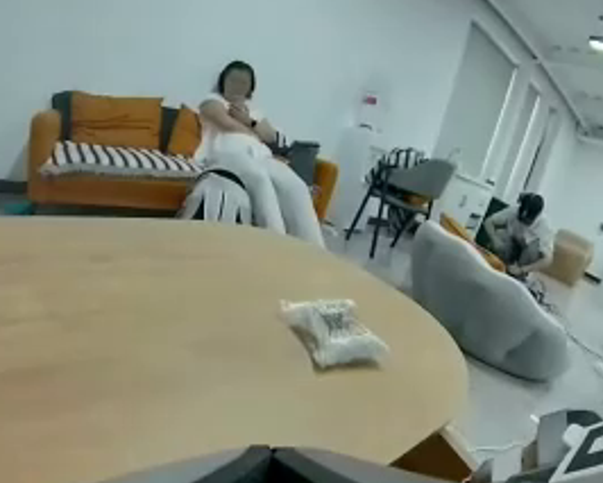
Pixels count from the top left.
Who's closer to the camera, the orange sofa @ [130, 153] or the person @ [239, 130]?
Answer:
the orange sofa
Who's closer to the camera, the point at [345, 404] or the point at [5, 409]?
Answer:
the point at [5, 409]
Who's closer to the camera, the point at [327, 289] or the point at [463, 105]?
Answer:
the point at [327, 289]
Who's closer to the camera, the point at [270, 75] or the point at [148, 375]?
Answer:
the point at [148, 375]
